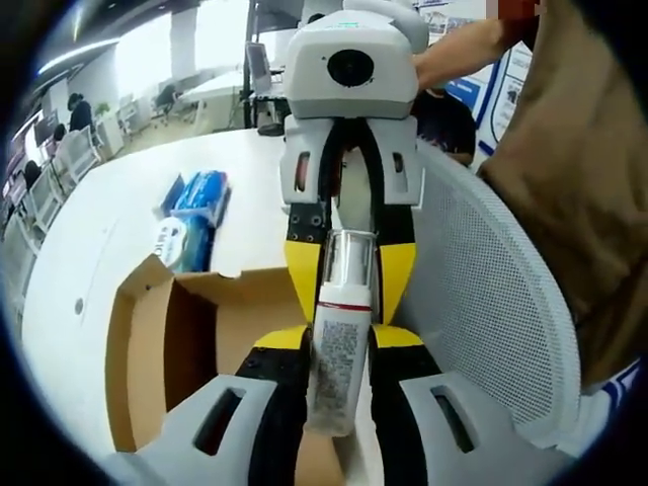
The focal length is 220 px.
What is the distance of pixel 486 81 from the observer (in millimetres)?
891

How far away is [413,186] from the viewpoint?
0.116 meters

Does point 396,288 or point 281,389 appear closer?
point 281,389

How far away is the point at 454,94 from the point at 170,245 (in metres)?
1.922

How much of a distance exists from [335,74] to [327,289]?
10.9 centimetres

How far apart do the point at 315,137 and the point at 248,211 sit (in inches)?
12.73

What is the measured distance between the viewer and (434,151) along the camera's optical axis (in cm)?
25.7

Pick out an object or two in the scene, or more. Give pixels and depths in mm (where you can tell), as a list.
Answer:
- white printed tube (337, 350): 93 mm
- open cardboard shoe box (167, 343): 149 mm
- white table (101, 223)

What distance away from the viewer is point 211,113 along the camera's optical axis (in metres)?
1.926

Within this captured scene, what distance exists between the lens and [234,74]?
225.4cm

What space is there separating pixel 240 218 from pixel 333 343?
0.356 meters

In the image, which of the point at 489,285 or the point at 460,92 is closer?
the point at 489,285

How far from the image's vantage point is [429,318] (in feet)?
0.880

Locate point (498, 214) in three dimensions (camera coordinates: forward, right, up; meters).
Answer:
(0.187, 0.184, 0.024)

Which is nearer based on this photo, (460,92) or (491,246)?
(491,246)

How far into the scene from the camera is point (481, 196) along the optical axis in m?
0.205

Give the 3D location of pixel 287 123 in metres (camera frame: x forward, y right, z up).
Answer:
(0.125, -0.030, 0.073)

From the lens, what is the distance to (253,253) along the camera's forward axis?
1.117 feet
